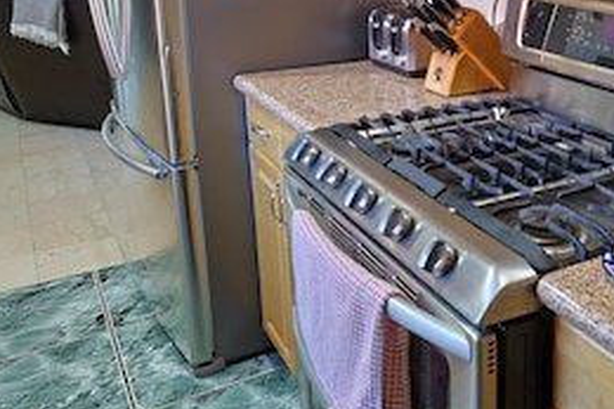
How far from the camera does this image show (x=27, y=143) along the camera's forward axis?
478 cm

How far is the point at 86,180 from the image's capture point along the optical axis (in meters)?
4.06

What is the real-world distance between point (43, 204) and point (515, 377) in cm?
318

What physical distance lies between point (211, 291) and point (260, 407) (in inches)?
14.1

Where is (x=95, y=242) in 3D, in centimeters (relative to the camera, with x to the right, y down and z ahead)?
(-83, 13, 334)

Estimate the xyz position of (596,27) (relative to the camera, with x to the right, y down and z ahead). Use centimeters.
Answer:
(60, -37, 142)

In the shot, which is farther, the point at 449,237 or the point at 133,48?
the point at 133,48

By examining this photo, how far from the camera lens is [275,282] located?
7.05 ft

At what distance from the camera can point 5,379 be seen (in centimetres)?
247

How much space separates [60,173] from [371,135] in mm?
3023

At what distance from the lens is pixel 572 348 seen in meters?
0.93

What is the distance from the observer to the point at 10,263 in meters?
3.21

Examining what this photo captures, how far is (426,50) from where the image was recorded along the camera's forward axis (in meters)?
1.94

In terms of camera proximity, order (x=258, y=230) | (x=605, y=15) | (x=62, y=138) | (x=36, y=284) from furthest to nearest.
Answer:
(x=62, y=138)
(x=36, y=284)
(x=258, y=230)
(x=605, y=15)

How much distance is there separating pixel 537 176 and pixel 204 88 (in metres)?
1.12

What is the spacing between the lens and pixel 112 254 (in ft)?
10.5

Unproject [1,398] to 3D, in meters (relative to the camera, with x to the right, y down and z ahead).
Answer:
(-0.82, 0.52, 2.39)

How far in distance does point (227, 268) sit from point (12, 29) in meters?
3.01

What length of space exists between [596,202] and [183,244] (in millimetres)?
1404

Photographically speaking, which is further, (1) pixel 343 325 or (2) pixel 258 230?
(2) pixel 258 230

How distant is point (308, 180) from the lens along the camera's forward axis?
58.1 inches

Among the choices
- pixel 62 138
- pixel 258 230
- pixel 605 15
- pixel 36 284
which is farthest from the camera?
pixel 62 138

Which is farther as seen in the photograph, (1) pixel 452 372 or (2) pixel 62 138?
(2) pixel 62 138
